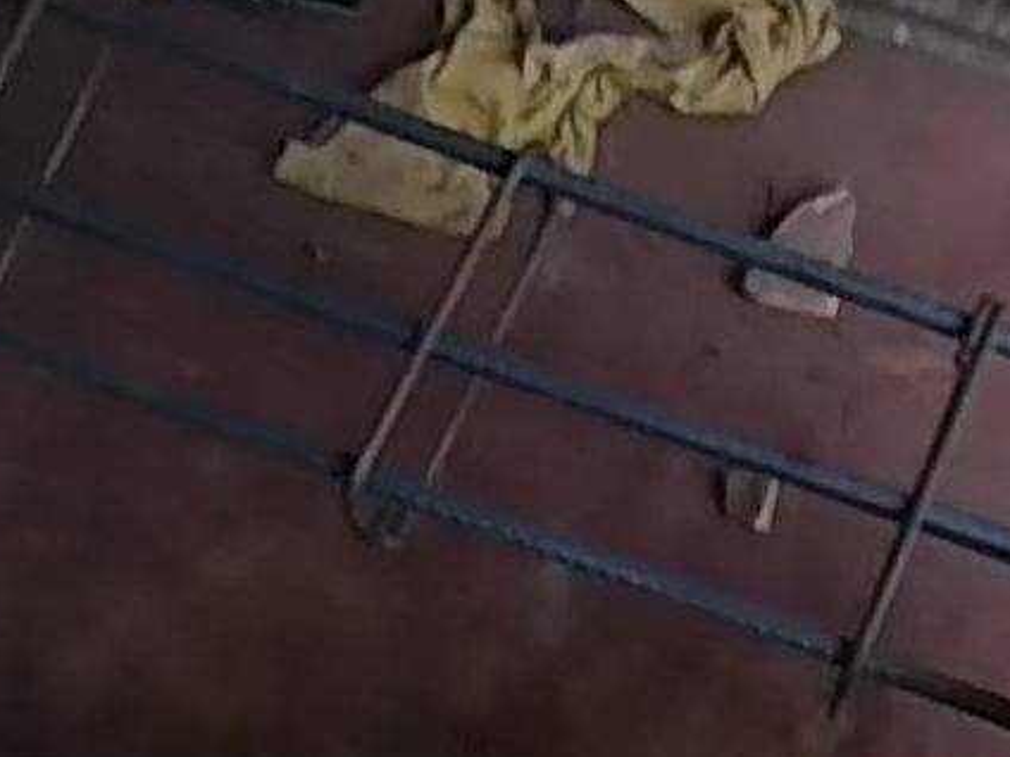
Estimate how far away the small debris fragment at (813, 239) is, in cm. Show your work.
Edge pixels: (830, 187), (830, 320)
Physical size ≈ 6.2 cm
Size in the image = 320 - 187 = 133 px
Focal length ≈ 1730 px
Depth = focal length · physical size / size in the image = 1730 · 6.2 / 133 = 80.6 cm
